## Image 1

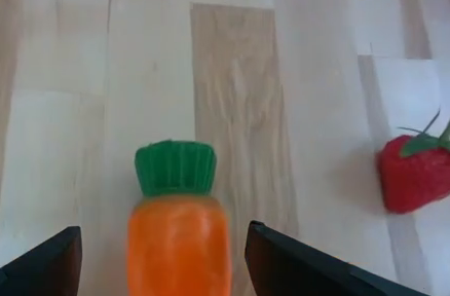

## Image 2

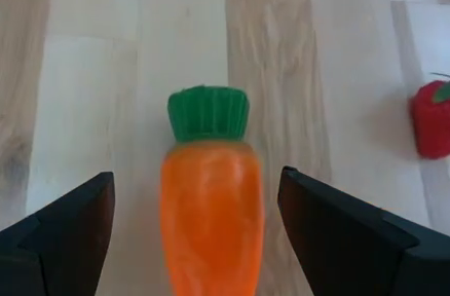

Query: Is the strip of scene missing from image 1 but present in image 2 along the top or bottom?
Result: Bottom
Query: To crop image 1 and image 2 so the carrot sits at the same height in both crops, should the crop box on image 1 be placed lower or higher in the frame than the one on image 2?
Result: Lower
